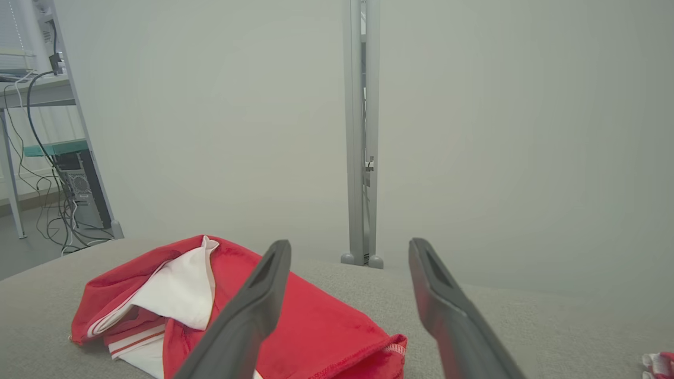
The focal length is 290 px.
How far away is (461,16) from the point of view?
0.548m

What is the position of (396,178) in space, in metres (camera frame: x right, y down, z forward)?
(0.136, -0.026, 0.677)

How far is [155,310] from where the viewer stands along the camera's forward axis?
290 millimetres

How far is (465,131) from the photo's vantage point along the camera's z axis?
1.959ft

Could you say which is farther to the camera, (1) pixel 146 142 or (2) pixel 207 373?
(1) pixel 146 142

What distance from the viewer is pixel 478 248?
25.52 inches

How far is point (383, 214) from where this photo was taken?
71.4 cm

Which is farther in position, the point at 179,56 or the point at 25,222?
the point at 25,222

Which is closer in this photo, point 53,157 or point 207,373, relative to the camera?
point 207,373

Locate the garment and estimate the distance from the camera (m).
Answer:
(298, 323), 0.270 m

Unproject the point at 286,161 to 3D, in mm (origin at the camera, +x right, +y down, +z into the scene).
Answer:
(-129, -72, 765)

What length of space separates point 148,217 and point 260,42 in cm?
71.8

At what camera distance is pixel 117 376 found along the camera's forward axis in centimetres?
26.9

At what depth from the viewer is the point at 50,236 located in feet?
5.133

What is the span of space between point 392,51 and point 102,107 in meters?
0.919

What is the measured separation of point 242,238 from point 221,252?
548mm

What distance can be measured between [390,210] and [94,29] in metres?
0.994

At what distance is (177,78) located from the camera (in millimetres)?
811
